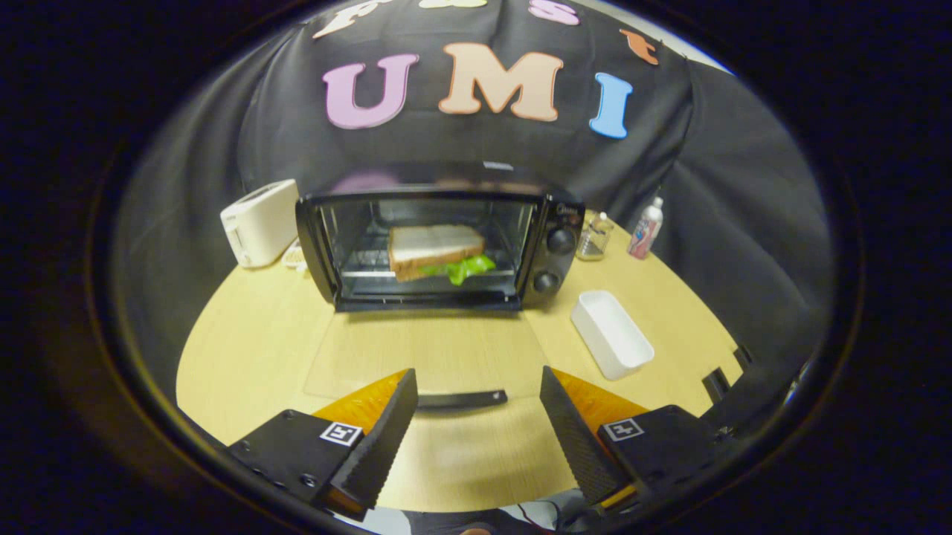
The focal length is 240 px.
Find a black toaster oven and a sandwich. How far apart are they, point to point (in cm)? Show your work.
Black toaster oven: pixel (484, 199), depth: about 24.1 cm
Sandwich: pixel (437, 250), depth: about 28.0 cm
Offset across the image: about 7.8 cm
Depth offset = 28.0 - 24.1 = 3.9 cm
Straight-line distance = sqrt(offset across the image^2 + depth offset^2) = sqrt(7.8^2 + 3.9^2) = 8.7 cm
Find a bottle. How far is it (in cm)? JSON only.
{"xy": [649, 225], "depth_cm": 50.7}
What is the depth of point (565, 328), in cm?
33.8
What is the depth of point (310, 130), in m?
0.459
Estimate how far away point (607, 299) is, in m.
0.344
